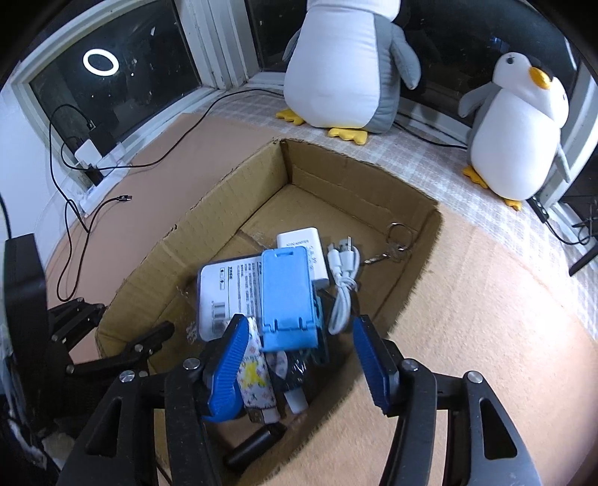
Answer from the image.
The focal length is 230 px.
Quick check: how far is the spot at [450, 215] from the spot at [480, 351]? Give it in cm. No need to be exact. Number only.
15
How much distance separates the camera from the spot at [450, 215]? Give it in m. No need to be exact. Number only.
0.22
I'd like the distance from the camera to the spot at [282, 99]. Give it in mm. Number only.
379
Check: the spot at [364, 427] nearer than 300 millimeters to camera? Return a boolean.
true
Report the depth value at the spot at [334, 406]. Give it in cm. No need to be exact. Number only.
10
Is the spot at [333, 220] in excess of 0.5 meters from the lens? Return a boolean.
false
